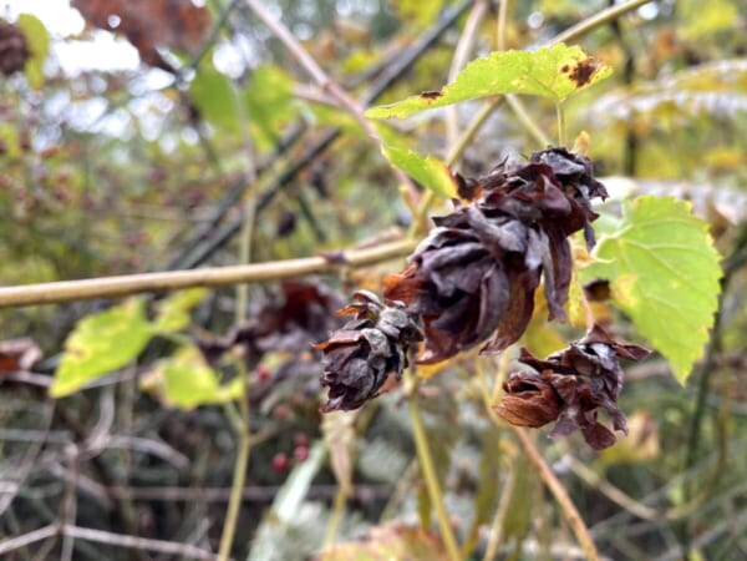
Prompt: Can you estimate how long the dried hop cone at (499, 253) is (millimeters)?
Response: I'd put the dried hop cone at (499, 253) at 40 mm.

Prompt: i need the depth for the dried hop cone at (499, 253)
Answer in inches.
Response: 6 in.

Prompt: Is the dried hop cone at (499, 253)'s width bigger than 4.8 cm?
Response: No.

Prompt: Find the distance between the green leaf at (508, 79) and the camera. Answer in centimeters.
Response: Estimated at 19 cm.

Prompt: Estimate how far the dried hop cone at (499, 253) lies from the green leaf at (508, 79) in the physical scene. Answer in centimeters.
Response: The distance is about 5 cm.

